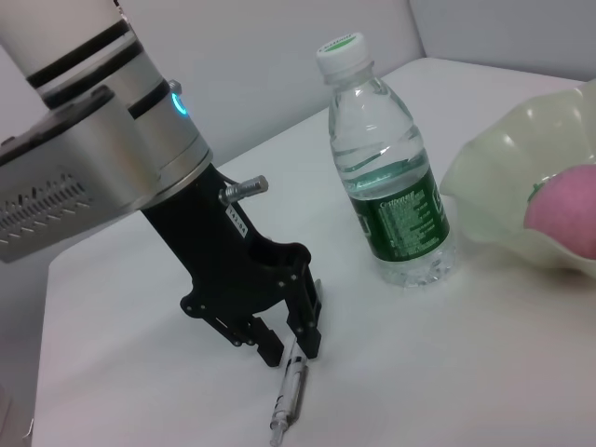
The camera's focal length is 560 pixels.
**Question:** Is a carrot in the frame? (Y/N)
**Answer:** N

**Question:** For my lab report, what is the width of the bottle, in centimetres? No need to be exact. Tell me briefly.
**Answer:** To fit around the bottle, the fingers should spread 6 centimeters.

